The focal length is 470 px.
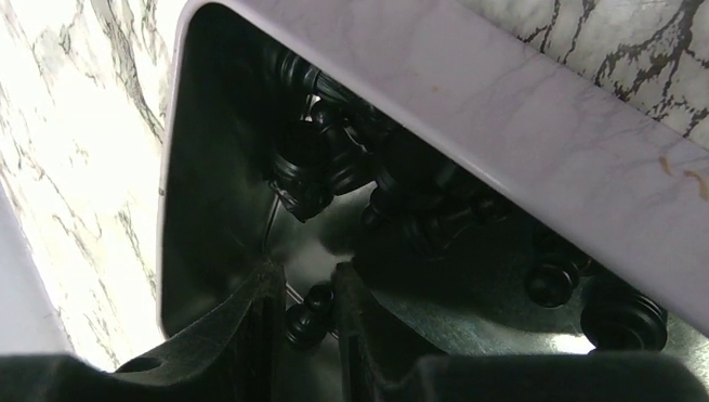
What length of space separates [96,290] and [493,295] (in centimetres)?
29.5

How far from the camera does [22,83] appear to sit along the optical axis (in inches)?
9.69

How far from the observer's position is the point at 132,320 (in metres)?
0.301

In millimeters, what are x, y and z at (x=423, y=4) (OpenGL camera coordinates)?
(13, 36, -89)

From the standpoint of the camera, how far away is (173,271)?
0.125m

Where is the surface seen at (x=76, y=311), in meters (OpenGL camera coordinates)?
(-0.234, -0.093, -0.376)

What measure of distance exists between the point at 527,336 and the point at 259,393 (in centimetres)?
7.0

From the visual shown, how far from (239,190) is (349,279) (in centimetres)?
3.9

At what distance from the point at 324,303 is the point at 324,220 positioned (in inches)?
1.15

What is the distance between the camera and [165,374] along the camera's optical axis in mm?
65

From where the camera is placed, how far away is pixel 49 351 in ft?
1.456

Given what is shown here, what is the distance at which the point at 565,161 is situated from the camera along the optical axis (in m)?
0.063

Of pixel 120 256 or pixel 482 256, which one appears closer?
pixel 482 256

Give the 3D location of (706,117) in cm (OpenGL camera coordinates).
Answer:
(6.0, 1.4, -8.4)

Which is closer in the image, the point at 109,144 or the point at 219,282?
the point at 219,282

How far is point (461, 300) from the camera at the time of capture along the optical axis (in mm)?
130

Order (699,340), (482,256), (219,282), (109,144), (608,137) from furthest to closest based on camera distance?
(109,144), (219,282), (482,256), (699,340), (608,137)

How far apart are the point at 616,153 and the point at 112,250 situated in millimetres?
272

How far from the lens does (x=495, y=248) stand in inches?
4.58

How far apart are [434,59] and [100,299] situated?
0.333m

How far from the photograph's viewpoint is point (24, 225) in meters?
0.362

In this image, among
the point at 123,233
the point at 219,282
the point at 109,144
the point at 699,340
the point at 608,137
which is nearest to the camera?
the point at 608,137

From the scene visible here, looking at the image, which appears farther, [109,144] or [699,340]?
[109,144]
